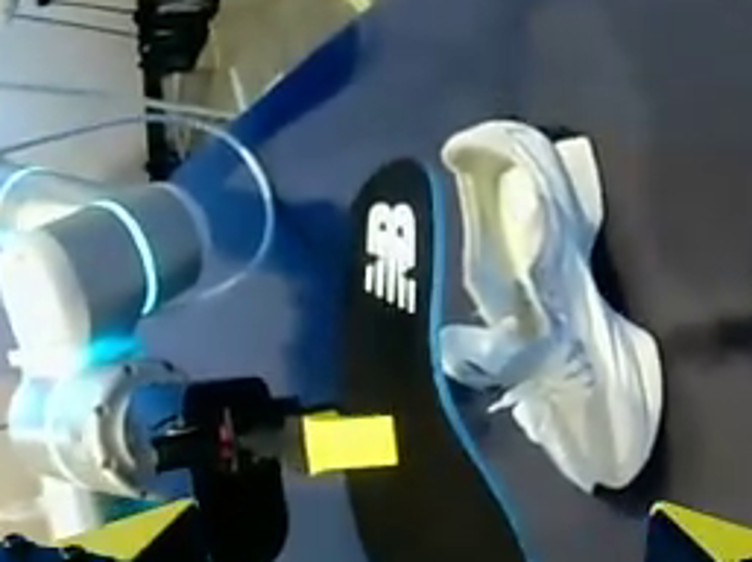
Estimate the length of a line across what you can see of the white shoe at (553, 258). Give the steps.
True span ≈ 23.8 cm
Opposite edges: (553, 141), (553, 458)
Apparent span = 458 − 141 = 317 px
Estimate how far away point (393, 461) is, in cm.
26.3
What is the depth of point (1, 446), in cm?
178.4
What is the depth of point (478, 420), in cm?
56.4
